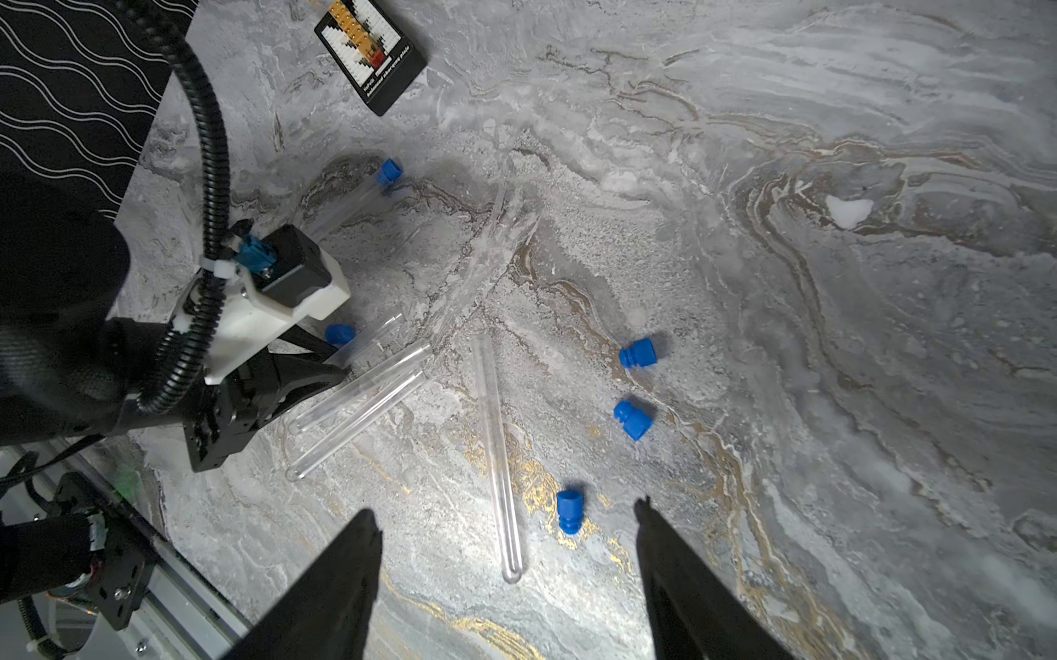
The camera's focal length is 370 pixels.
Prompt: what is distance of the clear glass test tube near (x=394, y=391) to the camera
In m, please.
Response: about 0.289 m

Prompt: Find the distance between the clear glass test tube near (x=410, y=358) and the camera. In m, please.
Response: about 0.288 m

